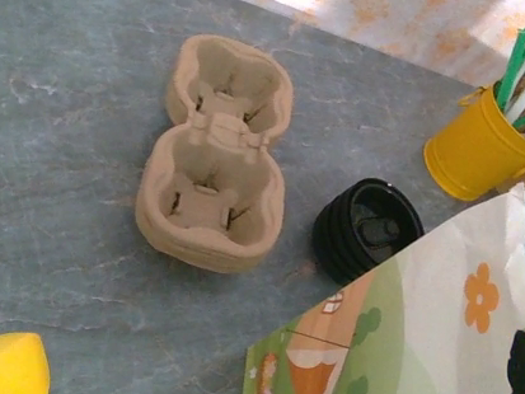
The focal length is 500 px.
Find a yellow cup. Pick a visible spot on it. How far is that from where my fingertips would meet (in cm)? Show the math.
Where the fingertips would meet: pixel (274, 356), depth: about 9.4 cm
Yellow cup: pixel (479, 151), depth: about 54.6 cm
Ahead = object depth - fingertip depth = 54.6 - 9.4 = 45.2 cm
Right of the fingertips: about 23.0 cm
Down from the fingertips: about -5.6 cm
Distance = sqrt(ahead^2 + right^2 + down^2) = sqrt(45.2^2 + 23.0^2 + (-5.6)^2) = 51.0 cm
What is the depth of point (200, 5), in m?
0.578
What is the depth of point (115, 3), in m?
0.520
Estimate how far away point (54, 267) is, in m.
0.357
